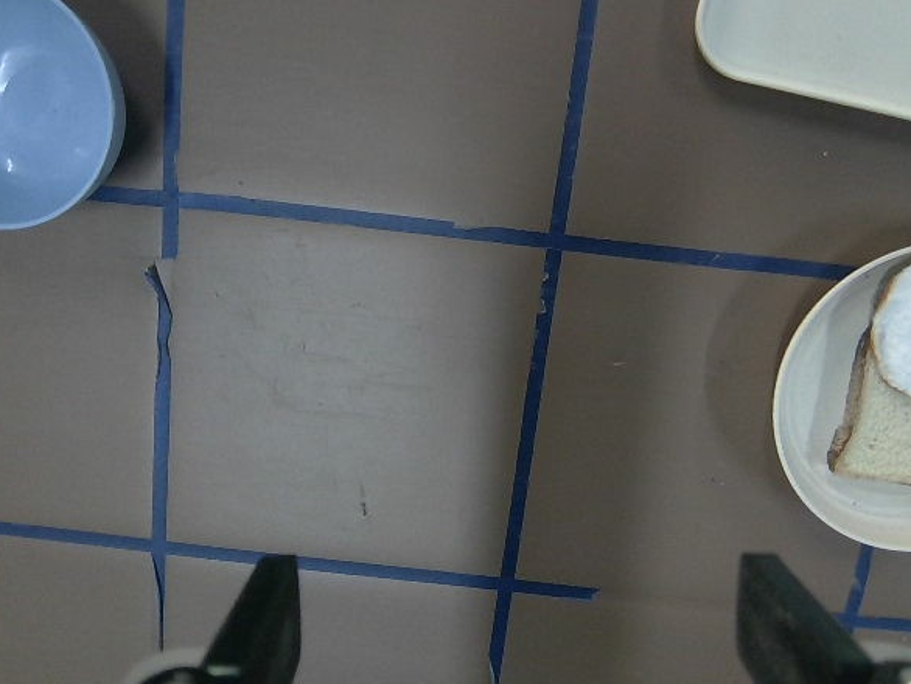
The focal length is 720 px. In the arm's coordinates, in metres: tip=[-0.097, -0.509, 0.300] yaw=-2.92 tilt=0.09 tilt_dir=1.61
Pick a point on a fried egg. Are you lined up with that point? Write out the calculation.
Fried egg: at (910, 330)
Where the gripper would land: (484, 310)
Offset right in the picture ≈ 0.254 m
Offset up in the picture ≈ -0.009 m
Picture right, in the arm's axes = (cos(yaw), sin(yaw)) = (cos(-2.92), sin(-2.92)) = (-0.976, -0.220)
Picture up, in the arm's axes = (-sin(yaw), cos(yaw)) = (0.220, -0.976)
Move = offset right × picture right + offset up × picture up = 0.254 × (-0.976, -0.220) + (-0.009) × (0.220, -0.976) = (-0.250, -0.047) m
New position = tip + move = (-0.097, -0.509) + (-0.250, -0.047) = (-0.347, -0.556) m
Length of the move = √((-0.250)² + (-0.047)²) = 0.254 m
Lined up (within 0.02 m)? 0.254 ≥ 0.02, so no
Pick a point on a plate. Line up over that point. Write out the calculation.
Plate: at (890, 516)
Where the gripper would land: (484, 310)
Offset right in the picture ≈ 0.267 m
Offset up in the picture ≈ -0.140 m
Picture right, in the arm's axes = (cos(yaw), sin(yaw)) = (cos(-2.92), sin(-2.92)) = (-0.976, -0.220)
Picture up, in the arm's axes = (-sin(yaw), cos(yaw)) = (0.220, -0.976)
Move = offset right × picture right + offset up × picture up = 0.267 × (-0.976, -0.220) + (-0.140) × (0.220, -0.976) = (-0.291, 0.078) m
New position = tip + move = (-0.097, -0.509) + (-0.291, 0.078) = (-0.388, -0.431) m
Length of the move = √((-0.291)² + 0.078²) = 0.301 m
Lined up before the move (within 0.02 m)? 0.301 ≥ 0.02, so no
